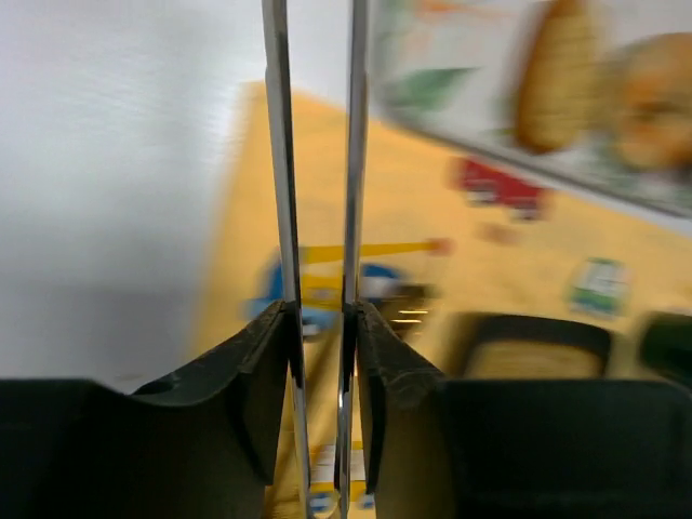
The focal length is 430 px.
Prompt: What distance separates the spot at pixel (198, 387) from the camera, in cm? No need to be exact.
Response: 7 cm.

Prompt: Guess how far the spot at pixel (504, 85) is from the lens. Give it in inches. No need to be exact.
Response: Around 12 in.

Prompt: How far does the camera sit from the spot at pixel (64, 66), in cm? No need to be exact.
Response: Around 20 cm.

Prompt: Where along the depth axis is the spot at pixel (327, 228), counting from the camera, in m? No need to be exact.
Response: It's roughly 0.27 m from the lens.

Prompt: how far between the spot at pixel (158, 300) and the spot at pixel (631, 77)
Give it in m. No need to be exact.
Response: Roughly 0.38 m.

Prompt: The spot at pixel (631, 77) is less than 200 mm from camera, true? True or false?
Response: false

